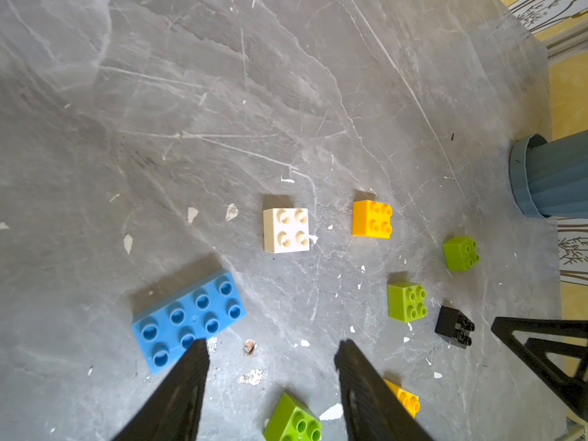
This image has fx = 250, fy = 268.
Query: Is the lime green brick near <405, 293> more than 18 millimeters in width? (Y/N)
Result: Y
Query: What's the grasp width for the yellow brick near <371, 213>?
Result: roughly 35 millimeters
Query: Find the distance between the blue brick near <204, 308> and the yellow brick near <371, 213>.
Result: roughly 165 millimeters
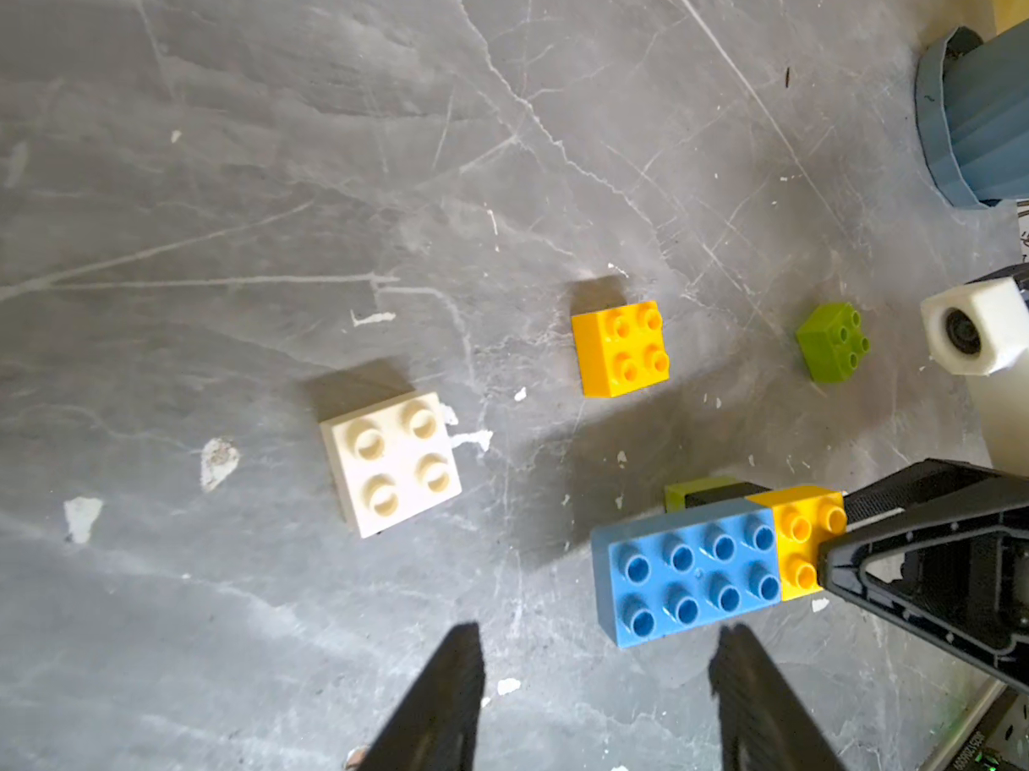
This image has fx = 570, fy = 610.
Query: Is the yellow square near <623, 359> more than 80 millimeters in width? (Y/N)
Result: N
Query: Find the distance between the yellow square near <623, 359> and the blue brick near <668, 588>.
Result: roughly 77 millimeters
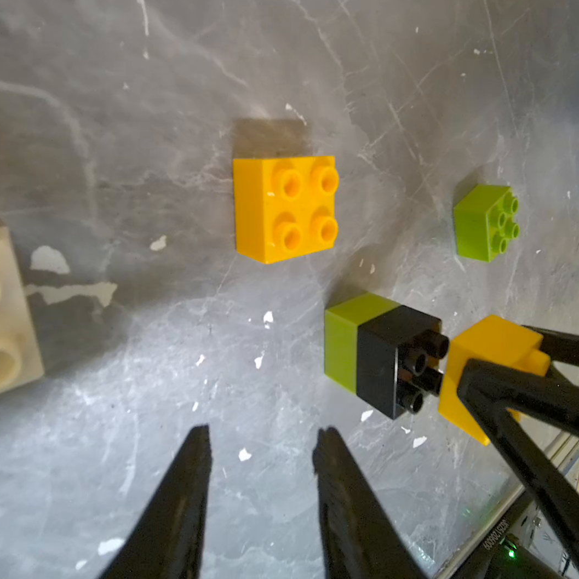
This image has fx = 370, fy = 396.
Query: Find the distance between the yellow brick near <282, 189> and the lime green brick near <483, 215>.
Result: roughly 148 millimeters
